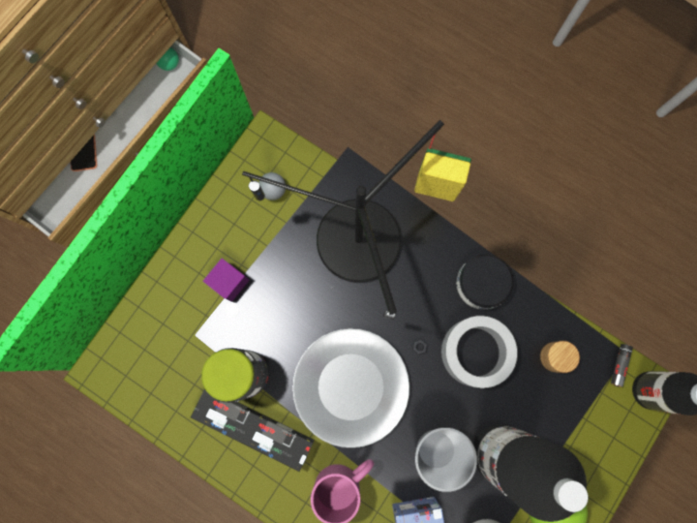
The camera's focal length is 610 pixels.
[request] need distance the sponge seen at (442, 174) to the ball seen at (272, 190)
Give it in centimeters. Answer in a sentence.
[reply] Between the sponge seen at (442, 174) and the ball seen at (272, 190), the distance is 28.4cm.
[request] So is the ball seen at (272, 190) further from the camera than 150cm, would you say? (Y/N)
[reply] N
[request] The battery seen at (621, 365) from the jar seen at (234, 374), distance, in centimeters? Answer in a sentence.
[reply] distance from the battery seen at (621, 365) to the jar seen at (234, 374) is roughly 58.9cm
